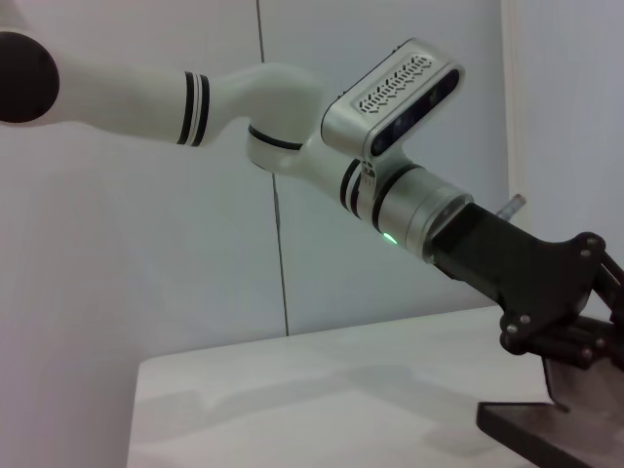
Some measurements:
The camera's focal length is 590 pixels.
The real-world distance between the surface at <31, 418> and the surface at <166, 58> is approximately 19.2 inches.
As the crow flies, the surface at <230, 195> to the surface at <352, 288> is 8.9 inches.
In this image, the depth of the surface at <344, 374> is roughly 26.1 inches.
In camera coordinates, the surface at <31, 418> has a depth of 30.0 inches.
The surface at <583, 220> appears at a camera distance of 31.2 inches.
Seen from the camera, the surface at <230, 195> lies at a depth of 30.9 inches.
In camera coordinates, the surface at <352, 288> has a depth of 33.9 inches.
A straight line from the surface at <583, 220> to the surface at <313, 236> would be 14.2 inches long.
